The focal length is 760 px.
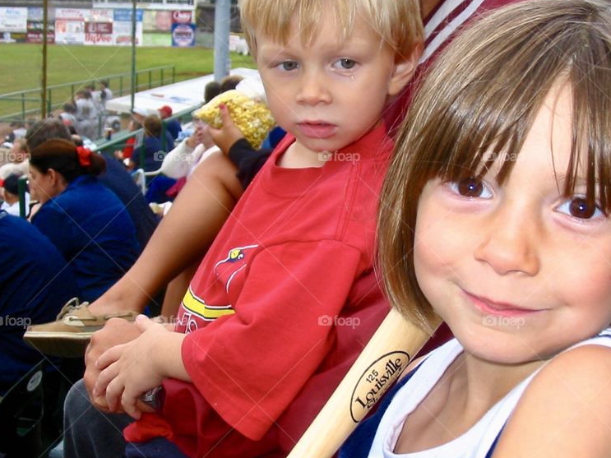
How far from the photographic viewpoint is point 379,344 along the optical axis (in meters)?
1.04

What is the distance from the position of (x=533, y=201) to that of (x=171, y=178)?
5638 mm

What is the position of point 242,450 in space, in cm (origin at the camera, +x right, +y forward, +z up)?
(-10, 127, -36)

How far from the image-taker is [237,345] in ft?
3.89

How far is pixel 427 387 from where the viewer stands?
3.52ft

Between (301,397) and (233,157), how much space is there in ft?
2.77

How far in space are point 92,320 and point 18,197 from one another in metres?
4.69

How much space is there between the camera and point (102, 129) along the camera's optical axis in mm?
9851

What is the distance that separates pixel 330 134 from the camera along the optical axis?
135 centimetres

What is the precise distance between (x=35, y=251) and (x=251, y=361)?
304 centimetres

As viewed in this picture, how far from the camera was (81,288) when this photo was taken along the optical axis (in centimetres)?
437

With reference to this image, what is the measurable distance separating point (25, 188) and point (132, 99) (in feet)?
15.1

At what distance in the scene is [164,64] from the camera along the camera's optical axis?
15.0m

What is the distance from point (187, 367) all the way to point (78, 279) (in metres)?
3.38

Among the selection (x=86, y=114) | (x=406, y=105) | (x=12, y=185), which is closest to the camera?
(x=406, y=105)

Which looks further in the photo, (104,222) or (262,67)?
(104,222)

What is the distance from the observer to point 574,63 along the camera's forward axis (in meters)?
0.82

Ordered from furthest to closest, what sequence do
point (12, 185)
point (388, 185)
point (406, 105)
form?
1. point (12, 185)
2. point (406, 105)
3. point (388, 185)

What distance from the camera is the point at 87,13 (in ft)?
27.1

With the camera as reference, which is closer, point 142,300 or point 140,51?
point 142,300

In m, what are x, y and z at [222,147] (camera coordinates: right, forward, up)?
(-0.21, 1.94, 0.21)

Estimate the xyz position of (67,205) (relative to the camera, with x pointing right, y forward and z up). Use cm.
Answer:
(-138, 448, 14)

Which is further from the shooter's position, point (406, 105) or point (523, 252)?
point (406, 105)
